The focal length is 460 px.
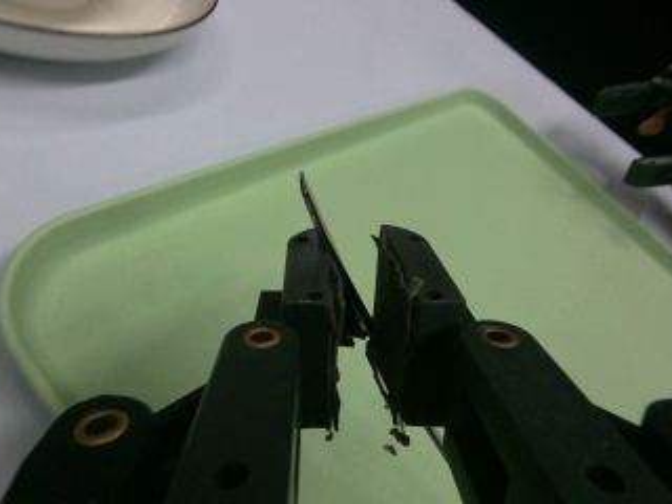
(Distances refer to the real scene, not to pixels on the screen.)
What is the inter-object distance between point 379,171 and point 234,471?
221 mm

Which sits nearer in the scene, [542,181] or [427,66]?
[542,181]

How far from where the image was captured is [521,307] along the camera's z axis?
242mm

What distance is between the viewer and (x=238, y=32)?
0.935 ft

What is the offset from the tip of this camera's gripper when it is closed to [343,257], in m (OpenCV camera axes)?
(0.000, -0.005, 0.088)

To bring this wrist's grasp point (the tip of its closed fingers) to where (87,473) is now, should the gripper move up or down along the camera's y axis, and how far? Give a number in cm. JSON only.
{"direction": "down", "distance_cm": 1.7}

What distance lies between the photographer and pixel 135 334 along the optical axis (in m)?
0.138

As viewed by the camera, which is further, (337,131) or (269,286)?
(337,131)

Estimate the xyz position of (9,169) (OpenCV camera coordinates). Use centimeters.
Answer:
(-11.5, -2.9, 15.4)

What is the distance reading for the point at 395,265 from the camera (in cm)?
9.2

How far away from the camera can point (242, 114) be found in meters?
0.236

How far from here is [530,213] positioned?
0.311 meters

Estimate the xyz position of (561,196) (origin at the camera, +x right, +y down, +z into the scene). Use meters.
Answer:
(0.170, -0.042, 0.353)

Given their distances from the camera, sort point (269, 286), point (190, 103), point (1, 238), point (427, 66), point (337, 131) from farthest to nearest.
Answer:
point (427, 66) > point (337, 131) > point (190, 103) > point (269, 286) > point (1, 238)

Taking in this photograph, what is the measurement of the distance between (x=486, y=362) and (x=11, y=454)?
0.115 metres

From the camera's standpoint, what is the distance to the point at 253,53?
0.277 metres

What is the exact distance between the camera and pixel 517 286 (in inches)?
9.90

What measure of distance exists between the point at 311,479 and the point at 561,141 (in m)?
0.405

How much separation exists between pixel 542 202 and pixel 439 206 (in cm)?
11.1

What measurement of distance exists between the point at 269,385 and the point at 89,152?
0.155m

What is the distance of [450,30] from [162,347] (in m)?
0.472

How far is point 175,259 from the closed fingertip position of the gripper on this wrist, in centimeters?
7.8

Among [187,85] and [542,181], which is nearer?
[187,85]

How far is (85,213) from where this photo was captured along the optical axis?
140 mm

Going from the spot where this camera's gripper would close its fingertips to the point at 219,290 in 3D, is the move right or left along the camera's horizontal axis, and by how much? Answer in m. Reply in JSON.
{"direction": "left", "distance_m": 0.045}

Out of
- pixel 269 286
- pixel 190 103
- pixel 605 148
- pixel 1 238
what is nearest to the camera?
pixel 1 238

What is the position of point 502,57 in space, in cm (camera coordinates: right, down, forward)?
(18.5, -21.6, 51.5)
